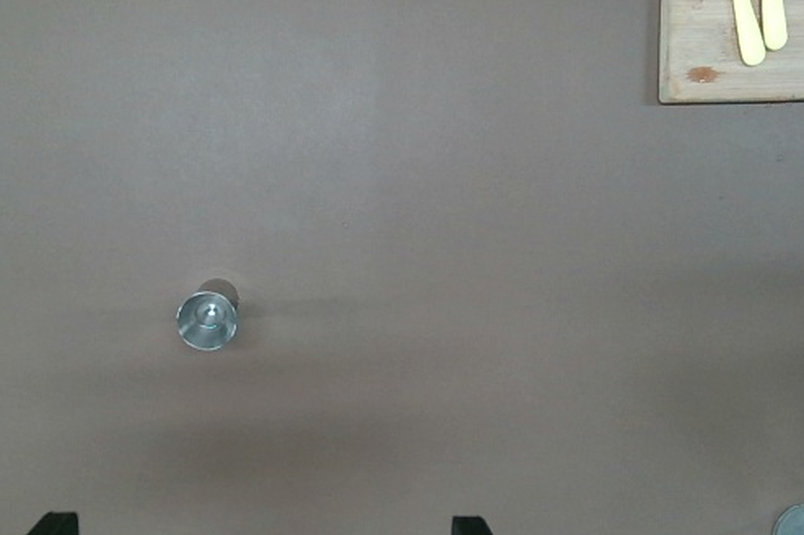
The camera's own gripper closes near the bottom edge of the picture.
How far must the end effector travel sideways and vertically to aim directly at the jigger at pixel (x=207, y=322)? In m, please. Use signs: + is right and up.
[-0.072, 0.002]
